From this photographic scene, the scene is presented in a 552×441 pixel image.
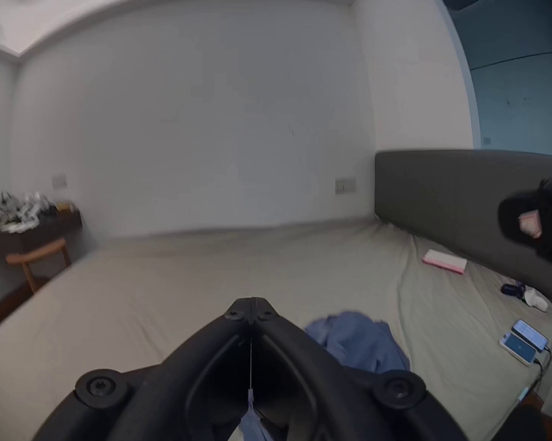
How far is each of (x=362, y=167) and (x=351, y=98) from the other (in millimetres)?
528

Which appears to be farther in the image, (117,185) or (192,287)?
(117,185)

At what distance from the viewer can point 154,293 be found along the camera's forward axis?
27.11 inches

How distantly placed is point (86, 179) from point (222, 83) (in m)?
1.202

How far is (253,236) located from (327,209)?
23.32 inches

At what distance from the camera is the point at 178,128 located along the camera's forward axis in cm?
118.9

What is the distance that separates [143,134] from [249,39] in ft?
3.273

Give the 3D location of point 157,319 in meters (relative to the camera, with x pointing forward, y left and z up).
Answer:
(0.554, 0.357, -0.317)

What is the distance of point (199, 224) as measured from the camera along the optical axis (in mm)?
1372

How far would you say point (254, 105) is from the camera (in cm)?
125.4

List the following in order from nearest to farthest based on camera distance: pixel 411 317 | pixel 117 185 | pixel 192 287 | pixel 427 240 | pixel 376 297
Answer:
1. pixel 411 317
2. pixel 376 297
3. pixel 192 287
4. pixel 427 240
5. pixel 117 185

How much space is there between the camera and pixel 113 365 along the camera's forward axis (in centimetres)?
34.5

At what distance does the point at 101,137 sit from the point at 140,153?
1.200ft

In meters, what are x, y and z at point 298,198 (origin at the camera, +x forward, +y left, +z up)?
(1.464, -0.154, 0.150)

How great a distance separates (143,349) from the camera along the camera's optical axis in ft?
1.391

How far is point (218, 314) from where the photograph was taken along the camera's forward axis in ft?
1.999

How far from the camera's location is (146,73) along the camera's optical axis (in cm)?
103.7

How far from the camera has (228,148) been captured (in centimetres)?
129.0

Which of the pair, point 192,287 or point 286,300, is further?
point 192,287

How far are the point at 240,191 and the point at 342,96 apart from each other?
1024 millimetres

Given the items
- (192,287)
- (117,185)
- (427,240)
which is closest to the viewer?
(192,287)

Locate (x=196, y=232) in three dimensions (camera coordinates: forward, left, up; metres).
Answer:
(1.353, 0.528, -0.083)

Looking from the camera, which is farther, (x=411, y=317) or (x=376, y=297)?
(x=376, y=297)
